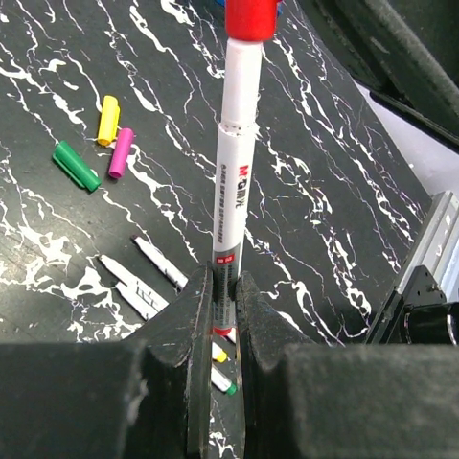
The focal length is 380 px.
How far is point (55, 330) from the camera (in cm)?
25.1
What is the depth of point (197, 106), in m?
0.376
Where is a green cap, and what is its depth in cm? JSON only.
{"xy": [64, 155], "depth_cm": 27.7}
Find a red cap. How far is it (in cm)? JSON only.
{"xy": [251, 18], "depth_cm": 7.8}
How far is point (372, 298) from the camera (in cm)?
44.6
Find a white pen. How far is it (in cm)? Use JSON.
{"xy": [166, 267], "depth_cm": 30.1}
